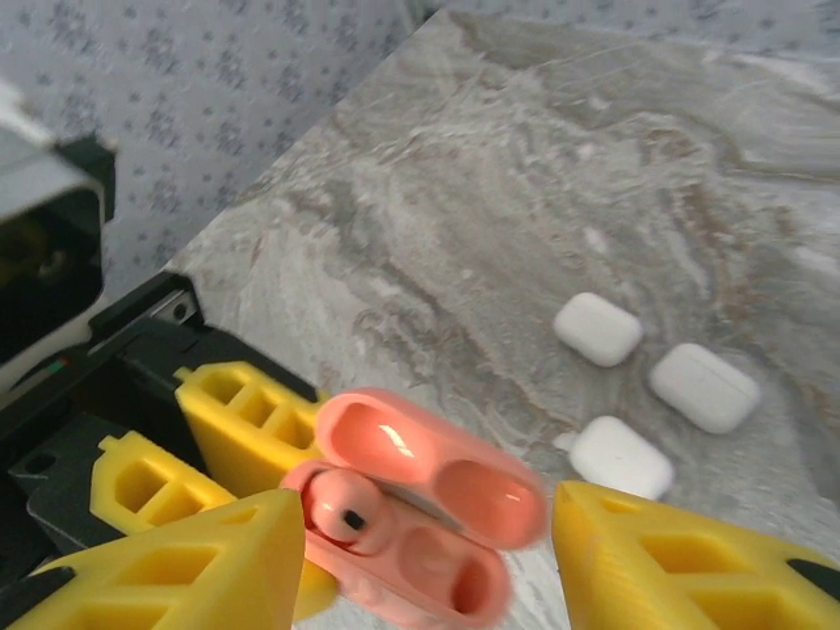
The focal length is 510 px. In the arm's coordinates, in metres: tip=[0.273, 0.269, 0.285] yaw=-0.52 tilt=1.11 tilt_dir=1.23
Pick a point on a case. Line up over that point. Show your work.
Case: pixel (420, 578)
Going straight down, the gripper lands at: (480, 552)
Gap right in the image ≈ -0.013 m
Gap up in the image ≈ -0.005 m
Image right, in the arm's axes = (cos(yaw), sin(yaw)) = (cos(-0.52), sin(-0.52)) = (0.868, -0.497)
Image up, in the arm's axes = (-sin(yaw), cos(yaw)) = (0.497, 0.868)
Move = gap right * image right + gap up * image up = -0.013 * (0.868, -0.497) + (-0.005) * (0.497, 0.868) = (-0.014, 0.002) m
Target = tip + move = (0.273, 0.269) + (-0.014, 0.002) = (0.259, 0.271) m
Distance to move = sqrt((-0.014)^2 + 0.002^2) = 0.014 m
Already lined up (within 0.02 m)? 0.014 < 0.02, so yes
